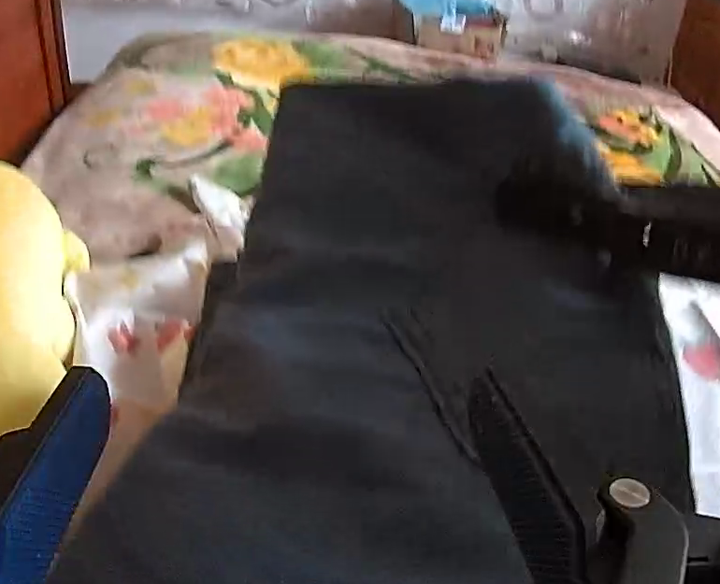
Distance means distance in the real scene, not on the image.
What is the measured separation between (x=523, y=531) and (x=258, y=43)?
115.7 cm

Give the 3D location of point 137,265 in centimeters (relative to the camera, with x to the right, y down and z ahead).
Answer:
(-21.1, -2.3, 52.1)

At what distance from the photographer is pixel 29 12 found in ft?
2.429

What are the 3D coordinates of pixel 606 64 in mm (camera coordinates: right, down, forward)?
(923, -796, 1850)

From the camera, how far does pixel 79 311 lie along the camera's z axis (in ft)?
1.435

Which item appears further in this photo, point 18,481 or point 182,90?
point 182,90

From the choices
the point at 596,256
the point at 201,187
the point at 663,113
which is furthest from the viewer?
the point at 663,113

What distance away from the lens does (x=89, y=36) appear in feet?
5.474

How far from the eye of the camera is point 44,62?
82.9 centimetres

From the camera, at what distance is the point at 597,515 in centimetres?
7.4

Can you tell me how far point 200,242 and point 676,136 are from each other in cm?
109.1

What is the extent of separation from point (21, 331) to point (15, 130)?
1.938ft

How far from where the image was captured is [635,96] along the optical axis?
4.103 ft

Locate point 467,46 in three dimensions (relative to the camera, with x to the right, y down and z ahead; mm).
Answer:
(336, -722, 1594)

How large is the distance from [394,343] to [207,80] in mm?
885

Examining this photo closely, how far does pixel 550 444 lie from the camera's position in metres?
0.089

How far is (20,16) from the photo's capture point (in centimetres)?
71.0

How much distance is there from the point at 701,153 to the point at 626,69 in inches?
36.44

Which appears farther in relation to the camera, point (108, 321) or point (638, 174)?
point (638, 174)

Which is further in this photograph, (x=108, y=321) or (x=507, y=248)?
(x=108, y=321)

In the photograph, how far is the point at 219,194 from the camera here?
63.1 centimetres

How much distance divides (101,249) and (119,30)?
149.6cm

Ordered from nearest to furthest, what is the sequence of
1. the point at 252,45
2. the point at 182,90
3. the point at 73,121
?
the point at 73,121 → the point at 182,90 → the point at 252,45
